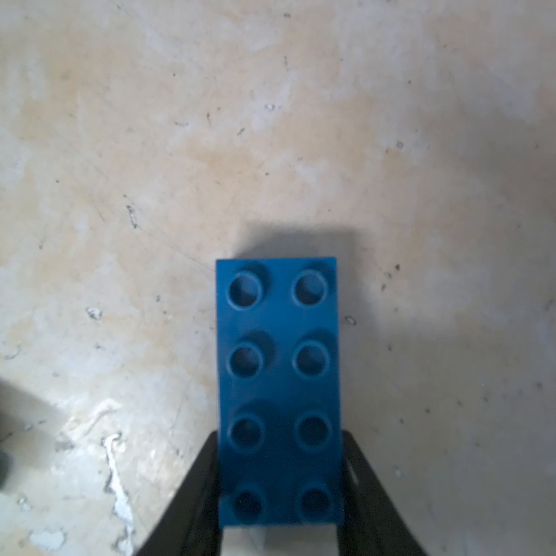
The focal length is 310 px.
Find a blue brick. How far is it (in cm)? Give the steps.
Position in the image: (277, 296)
Endpoints: (219, 393), (339, 391)
Apparent size = √((339 − 219)² + (393 − 391)²) = 120 px
True size ≈ 3.1 cm
Depth = focal length × true size / apparent size = 310 × 3.1 / 120 = 8.0 cm
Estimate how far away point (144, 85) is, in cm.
10.1
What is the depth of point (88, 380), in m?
0.10
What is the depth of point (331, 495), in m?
0.08
